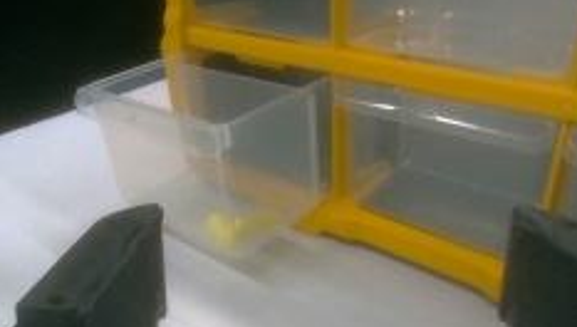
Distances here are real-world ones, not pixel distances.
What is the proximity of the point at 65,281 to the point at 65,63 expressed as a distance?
569mm

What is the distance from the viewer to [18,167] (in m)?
0.465

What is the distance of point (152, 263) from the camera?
0.286ft

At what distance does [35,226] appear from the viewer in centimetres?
37.8

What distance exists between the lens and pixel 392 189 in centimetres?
31.4

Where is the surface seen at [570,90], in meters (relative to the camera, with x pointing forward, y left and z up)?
(0.226, -0.117, 0.030)

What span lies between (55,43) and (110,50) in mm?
65

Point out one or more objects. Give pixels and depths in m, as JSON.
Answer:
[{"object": "drawer", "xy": [234, 142], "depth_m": 0.258}]

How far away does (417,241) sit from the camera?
0.302 m

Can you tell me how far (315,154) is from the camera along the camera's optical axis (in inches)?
12.34

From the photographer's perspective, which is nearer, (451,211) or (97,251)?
(97,251)

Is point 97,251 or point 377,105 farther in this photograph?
point 377,105

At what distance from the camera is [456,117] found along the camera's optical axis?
0.849ft

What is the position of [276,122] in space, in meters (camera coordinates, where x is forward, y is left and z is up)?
(0.278, 0.006, 0.020)

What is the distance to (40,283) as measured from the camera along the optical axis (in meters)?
0.069

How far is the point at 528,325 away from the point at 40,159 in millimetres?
468

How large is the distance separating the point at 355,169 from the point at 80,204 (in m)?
0.213

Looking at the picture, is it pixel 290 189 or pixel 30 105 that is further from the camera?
pixel 30 105
